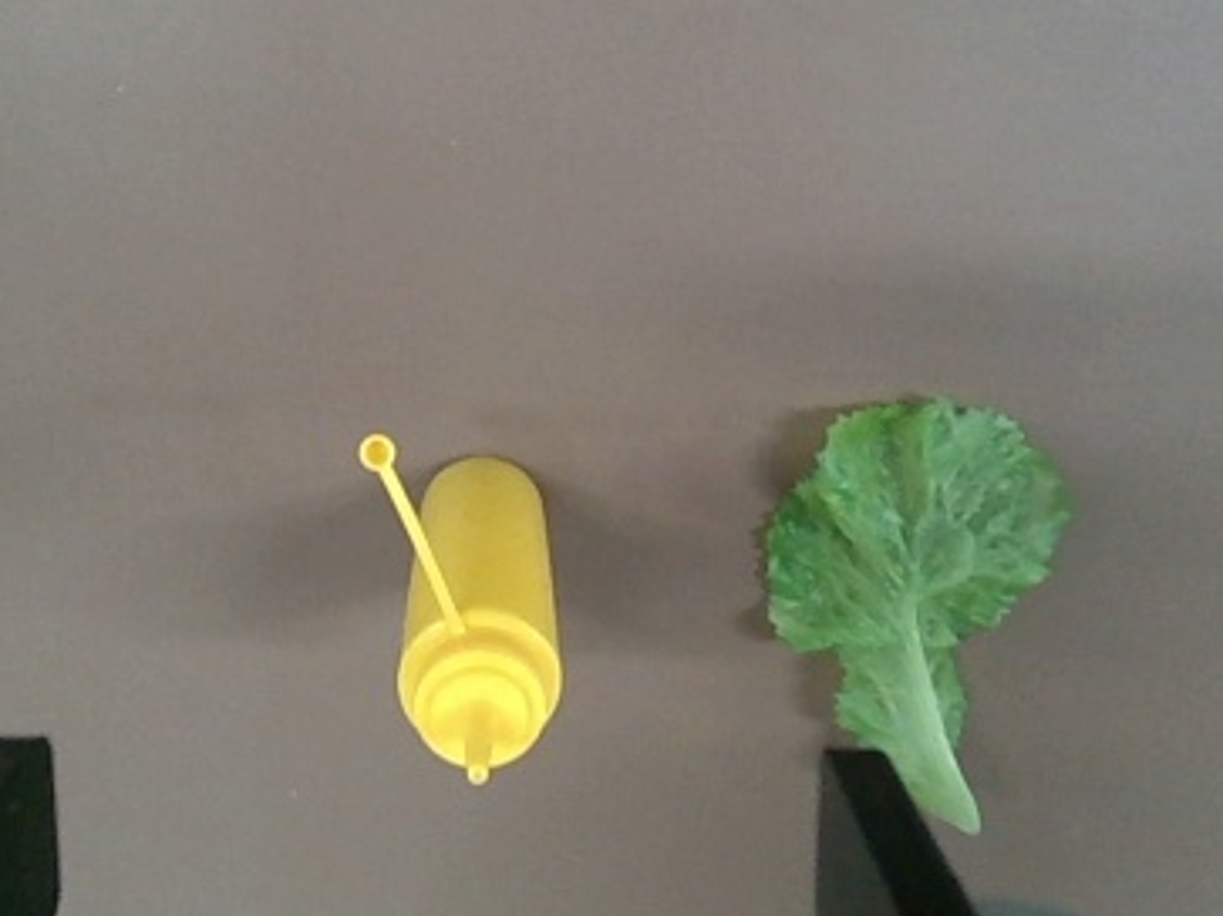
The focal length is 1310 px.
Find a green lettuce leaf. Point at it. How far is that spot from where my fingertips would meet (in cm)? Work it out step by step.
Where the fingertips would meet: at (448, 776), depth ≈ 16.4 cm
Green lettuce leaf: at (924, 516), depth ≈ 50.2 cm
Ahead = object depth - fingertip depth = 50.2 - 16.4 = 33.8 cm
Right of the fingertips ≈ 16.1 cm
Down from the fingertips ≈ 2.3 cm
Distance = sqrt(ahead^2 + right^2 + down^2) = sqrt(33.8^2 + 16.1^2 + 2.3^2) = 37.5 cm
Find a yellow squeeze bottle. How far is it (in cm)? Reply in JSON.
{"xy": [483, 658], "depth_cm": 36.5}
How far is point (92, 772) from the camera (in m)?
0.531
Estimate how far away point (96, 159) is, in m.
0.475
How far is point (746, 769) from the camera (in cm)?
54.4
